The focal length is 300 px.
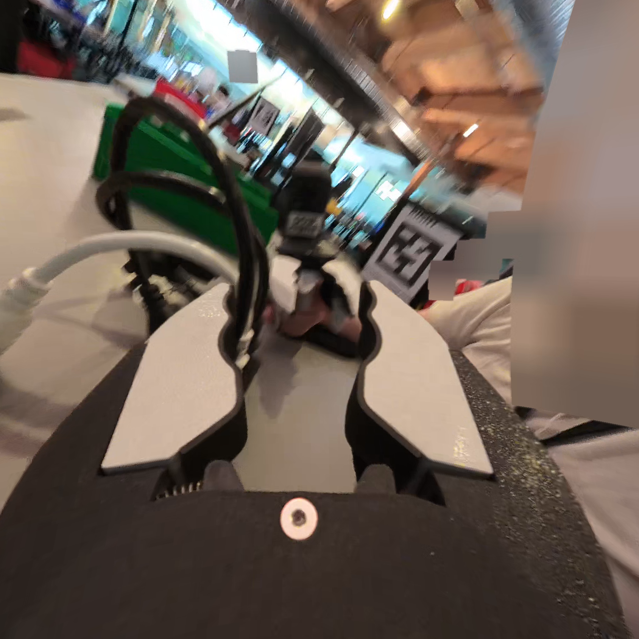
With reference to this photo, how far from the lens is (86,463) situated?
5.9cm

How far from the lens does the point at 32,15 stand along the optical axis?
9.132 feet

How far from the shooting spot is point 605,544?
0.29 metres

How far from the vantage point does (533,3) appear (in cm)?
218.8

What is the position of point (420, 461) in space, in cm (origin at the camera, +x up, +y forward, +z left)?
(-2.8, 6.5, -2.0)

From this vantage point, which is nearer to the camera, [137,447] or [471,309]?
[137,447]

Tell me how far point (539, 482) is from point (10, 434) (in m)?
0.21

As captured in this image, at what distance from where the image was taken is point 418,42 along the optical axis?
4210mm

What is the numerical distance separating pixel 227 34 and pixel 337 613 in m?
6.65

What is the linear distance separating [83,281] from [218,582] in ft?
0.96

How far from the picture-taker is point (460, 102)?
15.698 feet

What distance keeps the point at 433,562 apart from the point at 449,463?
0.02 m

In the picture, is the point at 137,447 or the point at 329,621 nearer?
the point at 329,621

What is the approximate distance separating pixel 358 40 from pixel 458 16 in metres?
1.74

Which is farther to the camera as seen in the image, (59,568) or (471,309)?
(471,309)

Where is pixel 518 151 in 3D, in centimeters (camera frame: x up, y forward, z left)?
(268.3, 489.4, -312.2)

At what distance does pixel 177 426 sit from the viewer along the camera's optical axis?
0.07 meters

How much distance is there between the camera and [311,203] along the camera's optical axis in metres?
0.33

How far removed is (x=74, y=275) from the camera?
252 millimetres

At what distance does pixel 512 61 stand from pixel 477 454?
4.94 meters

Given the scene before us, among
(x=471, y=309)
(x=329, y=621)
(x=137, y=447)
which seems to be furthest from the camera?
(x=471, y=309)

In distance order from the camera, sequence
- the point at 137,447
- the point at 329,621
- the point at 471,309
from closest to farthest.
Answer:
the point at 329,621 → the point at 137,447 → the point at 471,309

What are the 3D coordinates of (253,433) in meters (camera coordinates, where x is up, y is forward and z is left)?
(-0.090, 0.247, 0.054)
